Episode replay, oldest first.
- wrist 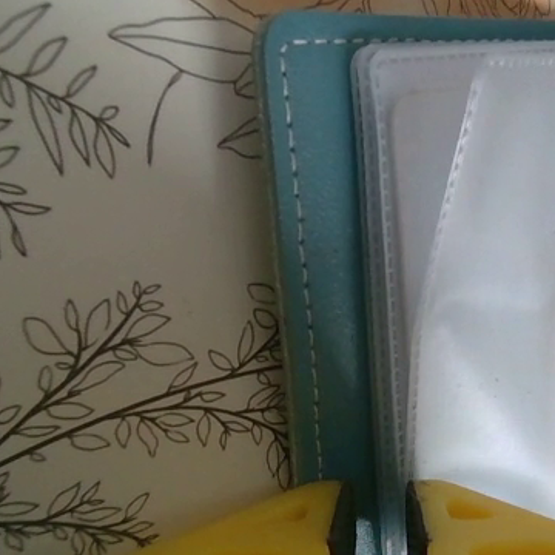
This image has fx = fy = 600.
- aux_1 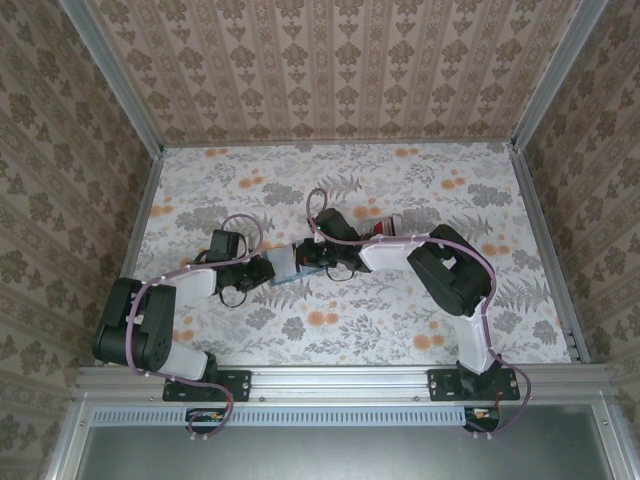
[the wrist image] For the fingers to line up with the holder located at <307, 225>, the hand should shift 0.4in to the left.
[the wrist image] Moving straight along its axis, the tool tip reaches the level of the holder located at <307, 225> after 0.3in.
